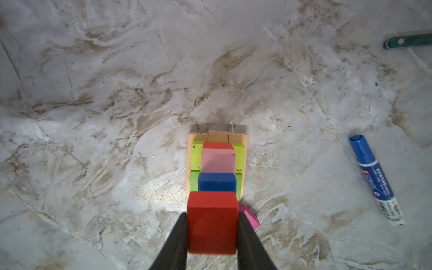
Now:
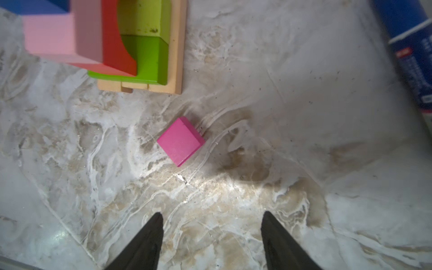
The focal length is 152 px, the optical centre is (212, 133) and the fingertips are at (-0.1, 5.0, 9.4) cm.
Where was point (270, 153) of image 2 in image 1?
[298, 221]
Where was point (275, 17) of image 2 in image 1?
[300, 146]
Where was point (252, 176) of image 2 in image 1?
[287, 235]
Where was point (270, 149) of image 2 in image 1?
[297, 218]
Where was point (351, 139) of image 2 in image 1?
[341, 209]
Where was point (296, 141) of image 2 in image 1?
[312, 213]
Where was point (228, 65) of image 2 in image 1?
[272, 172]
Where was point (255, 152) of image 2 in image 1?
[288, 221]
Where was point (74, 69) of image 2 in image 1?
[157, 175]
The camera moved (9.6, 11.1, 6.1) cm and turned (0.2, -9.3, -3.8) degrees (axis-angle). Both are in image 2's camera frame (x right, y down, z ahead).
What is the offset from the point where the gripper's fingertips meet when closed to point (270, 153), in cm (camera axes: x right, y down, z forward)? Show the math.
Same point in image 1: (298, 221)
Lens distortion: small, but non-square pixels can throw off triangulation
Estimated depth ≈ 13.4 cm
Right of the camera ≈ 5.1 cm
Down from the camera ≈ 1.6 cm
From the fingertips = (right, down, depth) - fingertips = (5.1, 1.6, 13.4) - (-0.1, 5.0, 9.4) = (5.2, -3.4, 4.0) cm
Between the fingers? no
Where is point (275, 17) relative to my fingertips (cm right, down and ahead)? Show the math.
Same point in image 1: (300, 146)
Lens distortion: small
Corrected for the turn = (300, 146) rotated by (-0.2, 9.3, 3.8) degrees = (335, 155)
Disparity in y = 155 - 17 = 138 px
Pixels from centre = 155 - 133 = 22 px
Depth = (focal length * move down - pixels from centre * move ahead) / disparity = (152 * 11.1 - 22 * 6.1) / 138 = (1687.2 - 134.2) / 138 = 1553 / 138 = 11.3 cm
Right of the camera ≈ 4.7 cm
Down from the camera ≈ -8.1 cm
From the fingertips = (right, down, depth) - fingertips = (4.7, -8.1, 11.3) - (-0.1, 5.0, 9.4) = (4.8, -13.1, 1.9) cm
Between the fingers? no
